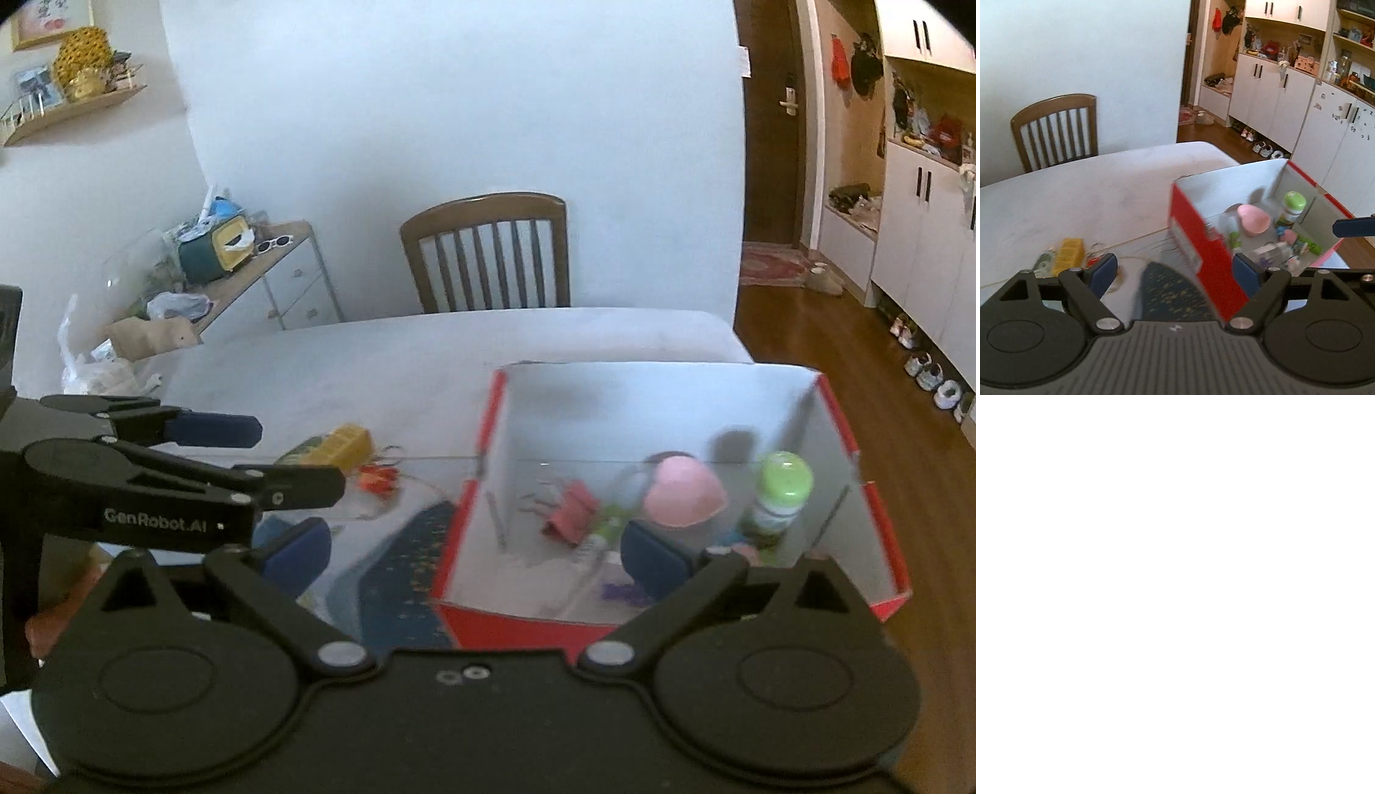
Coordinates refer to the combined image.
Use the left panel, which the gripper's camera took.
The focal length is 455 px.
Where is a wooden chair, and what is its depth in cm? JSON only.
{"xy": [488, 251], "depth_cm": 125.1}
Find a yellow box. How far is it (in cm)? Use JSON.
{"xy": [339, 446], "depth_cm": 45.4}
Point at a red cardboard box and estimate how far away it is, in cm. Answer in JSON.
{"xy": [835, 511], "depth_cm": 25.6}
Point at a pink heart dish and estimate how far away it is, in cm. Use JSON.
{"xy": [683, 498], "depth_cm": 34.1}
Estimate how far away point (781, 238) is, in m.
2.353
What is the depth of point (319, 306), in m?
1.337
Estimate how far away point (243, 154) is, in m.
1.111
